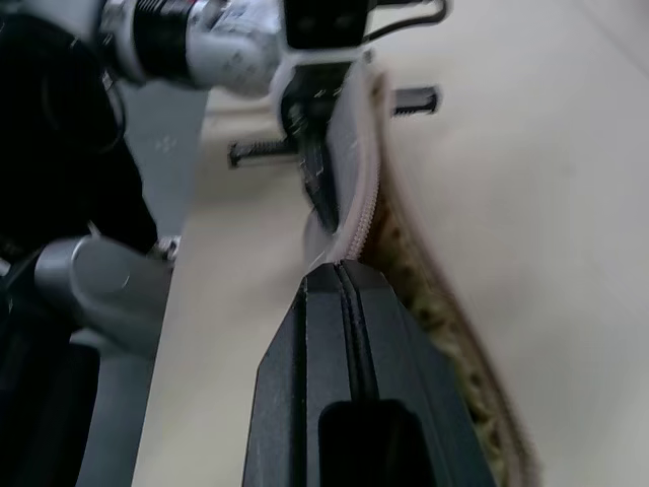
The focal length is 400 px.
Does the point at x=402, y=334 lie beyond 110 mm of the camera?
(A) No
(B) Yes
A
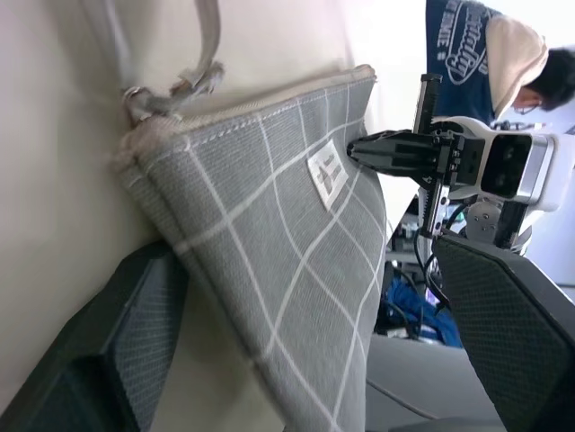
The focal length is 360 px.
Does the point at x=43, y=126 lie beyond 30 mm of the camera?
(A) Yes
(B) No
A
